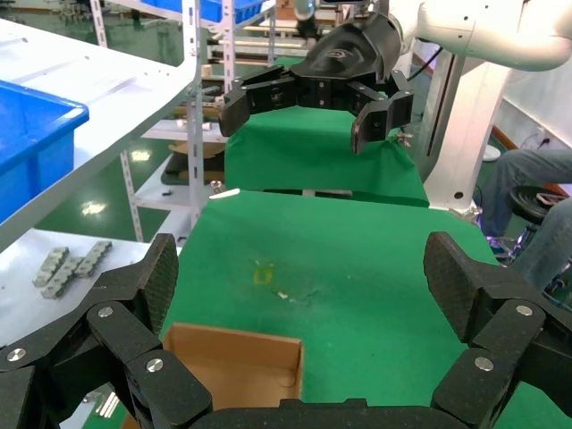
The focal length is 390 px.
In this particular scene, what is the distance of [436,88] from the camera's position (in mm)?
1814

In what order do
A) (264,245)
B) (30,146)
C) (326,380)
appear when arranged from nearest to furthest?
(30,146)
(326,380)
(264,245)

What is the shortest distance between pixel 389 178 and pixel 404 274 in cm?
72.4

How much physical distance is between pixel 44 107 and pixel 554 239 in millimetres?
1769

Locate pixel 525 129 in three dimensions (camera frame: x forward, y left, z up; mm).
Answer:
(3053, -1852, 659)

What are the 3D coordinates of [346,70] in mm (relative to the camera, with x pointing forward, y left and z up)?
(330, -51, 122)

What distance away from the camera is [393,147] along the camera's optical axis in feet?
4.330

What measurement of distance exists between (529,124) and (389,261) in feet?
9.640

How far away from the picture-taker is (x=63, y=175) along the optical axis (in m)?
0.368

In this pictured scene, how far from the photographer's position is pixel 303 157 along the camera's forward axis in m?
1.363

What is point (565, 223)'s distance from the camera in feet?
4.991

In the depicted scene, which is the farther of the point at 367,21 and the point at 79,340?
the point at 367,21

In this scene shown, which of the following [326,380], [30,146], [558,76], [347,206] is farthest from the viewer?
[558,76]

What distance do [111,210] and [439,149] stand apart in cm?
177.4

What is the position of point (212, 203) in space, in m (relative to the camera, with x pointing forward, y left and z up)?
(0.864, 0.165, 0.025)

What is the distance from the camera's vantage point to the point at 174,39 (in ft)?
16.075

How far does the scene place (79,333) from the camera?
102mm

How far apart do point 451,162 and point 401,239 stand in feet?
4.143

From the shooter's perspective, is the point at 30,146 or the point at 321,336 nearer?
the point at 30,146

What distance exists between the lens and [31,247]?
869mm

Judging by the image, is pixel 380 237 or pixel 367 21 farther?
pixel 380 237

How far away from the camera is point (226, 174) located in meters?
1.403

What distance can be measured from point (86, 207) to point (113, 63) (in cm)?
174.9
